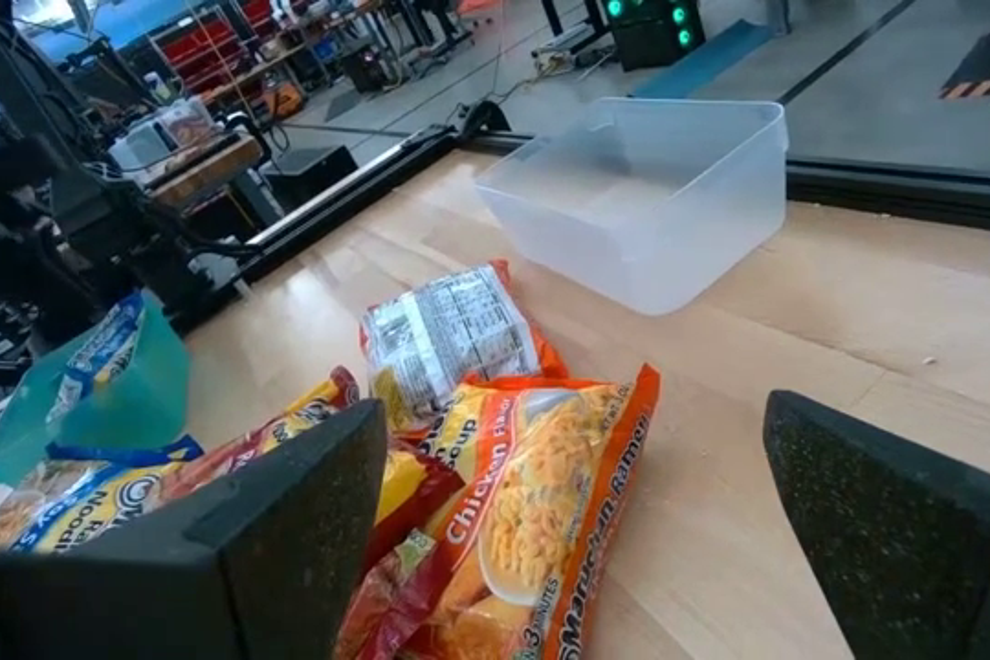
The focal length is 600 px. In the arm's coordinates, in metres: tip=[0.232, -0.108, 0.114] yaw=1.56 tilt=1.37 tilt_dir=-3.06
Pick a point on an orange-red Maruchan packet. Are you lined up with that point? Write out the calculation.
Orange-red Maruchan packet: at (538, 437)
Spot straight below the gripper: below the image
Offset right in the image ≈ -0.039 m
Offset up in the image ≈ 0.094 m
Image right, in the arm's axes = (cos(yaw), sin(yaw)) = (cos(1.56), sin(1.56)) = (0.011, 1.000)
Image up, in the arm's axes = (-sin(yaw), cos(yaw)) = (-1.000, 0.011)
Move = offset right * image right + offset up * image up = -0.039 * (0.011, 1.000) + 0.094 * (-1.000, 0.011) = (-0.094, -0.038) m
Target = tip + move = (0.232, -0.108) + (-0.094, -0.038) = (0.138, -0.146) m
Length of the move = sqrt((-0.094)^2 + (-0.038)^2) = 0.101 m
Lined up (within 0.02 m)? 0.101 >= 0.02, so no
